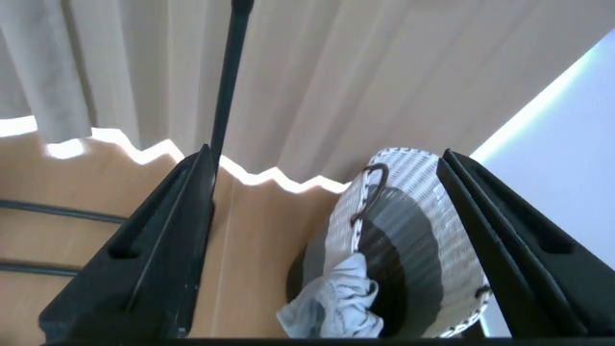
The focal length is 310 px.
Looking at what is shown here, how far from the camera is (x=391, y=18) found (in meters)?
0.731

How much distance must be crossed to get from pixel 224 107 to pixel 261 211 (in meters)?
0.642

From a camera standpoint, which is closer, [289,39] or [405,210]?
[289,39]

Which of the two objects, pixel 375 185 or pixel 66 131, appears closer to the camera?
pixel 375 185

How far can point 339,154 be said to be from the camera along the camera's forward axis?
1102 millimetres

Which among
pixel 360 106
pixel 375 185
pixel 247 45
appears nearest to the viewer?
pixel 375 185

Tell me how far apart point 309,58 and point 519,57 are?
0.555m

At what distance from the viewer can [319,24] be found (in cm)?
74.1

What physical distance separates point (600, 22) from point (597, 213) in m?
0.468

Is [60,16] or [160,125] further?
[160,125]

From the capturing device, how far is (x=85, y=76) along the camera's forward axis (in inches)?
33.30

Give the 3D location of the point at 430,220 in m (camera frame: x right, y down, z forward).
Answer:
(0.344, 0.131, 0.869)

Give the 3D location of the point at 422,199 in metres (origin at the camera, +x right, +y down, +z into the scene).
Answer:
(0.328, 0.074, 0.893)

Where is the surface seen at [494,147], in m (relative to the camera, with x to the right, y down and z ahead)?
(0.649, -0.092, 1.078)

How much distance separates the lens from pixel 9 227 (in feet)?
2.570

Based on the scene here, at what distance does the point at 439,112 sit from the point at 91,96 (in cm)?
104.3

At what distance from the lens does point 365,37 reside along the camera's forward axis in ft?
2.520

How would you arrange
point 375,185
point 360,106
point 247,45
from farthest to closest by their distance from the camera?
point 360,106 → point 247,45 → point 375,185

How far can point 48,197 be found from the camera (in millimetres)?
864

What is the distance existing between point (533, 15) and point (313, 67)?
0.538 meters

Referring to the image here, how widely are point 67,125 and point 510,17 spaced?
4.064 feet

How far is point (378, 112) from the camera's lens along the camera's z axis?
37.65 inches

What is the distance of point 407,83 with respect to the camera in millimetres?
873
